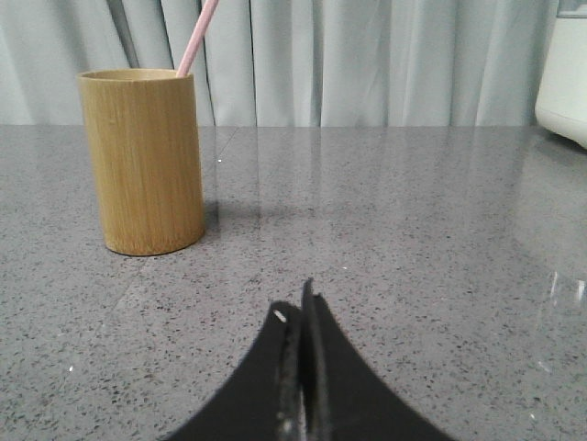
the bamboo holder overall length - 15 cm
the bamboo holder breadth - 7 cm
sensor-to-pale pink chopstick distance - 32 cm
